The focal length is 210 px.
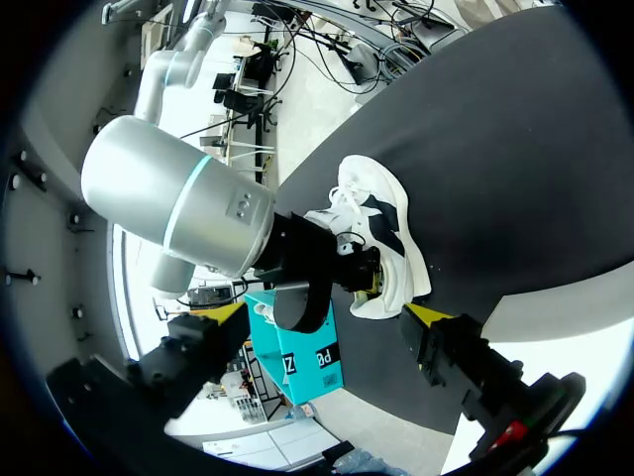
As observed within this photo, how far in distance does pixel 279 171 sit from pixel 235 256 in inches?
113.35

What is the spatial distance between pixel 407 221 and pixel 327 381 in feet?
1.50

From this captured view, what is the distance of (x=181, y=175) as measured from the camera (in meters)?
0.13

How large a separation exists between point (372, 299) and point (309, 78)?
276.4cm

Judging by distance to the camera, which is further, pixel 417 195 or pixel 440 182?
pixel 417 195

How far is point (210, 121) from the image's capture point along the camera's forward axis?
3.19 meters

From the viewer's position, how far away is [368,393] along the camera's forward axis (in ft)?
1.31

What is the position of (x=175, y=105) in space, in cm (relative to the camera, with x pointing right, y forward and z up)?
(-289.1, 278.2, 252.4)

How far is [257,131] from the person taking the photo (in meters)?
3.49

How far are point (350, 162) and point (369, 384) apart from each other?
495mm

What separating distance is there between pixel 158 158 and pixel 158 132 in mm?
33

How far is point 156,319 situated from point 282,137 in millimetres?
3341

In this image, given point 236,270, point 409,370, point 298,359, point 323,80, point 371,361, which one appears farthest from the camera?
point 323,80

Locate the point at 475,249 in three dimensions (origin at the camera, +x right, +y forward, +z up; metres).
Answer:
(0.210, 0.227, -0.022)

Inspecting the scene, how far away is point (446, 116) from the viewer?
243mm

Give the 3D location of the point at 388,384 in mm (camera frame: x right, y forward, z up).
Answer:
(145, 349, -328)

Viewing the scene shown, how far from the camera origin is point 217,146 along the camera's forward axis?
9.661ft

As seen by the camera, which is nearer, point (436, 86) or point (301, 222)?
point (301, 222)

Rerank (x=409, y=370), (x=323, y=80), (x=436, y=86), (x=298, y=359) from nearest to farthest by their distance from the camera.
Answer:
1. (x=436, y=86)
2. (x=409, y=370)
3. (x=298, y=359)
4. (x=323, y=80)

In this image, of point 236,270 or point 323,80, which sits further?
point 323,80

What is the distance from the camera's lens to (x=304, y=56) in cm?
217.1

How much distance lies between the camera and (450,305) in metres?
0.26

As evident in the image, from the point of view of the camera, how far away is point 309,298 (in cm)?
18.9
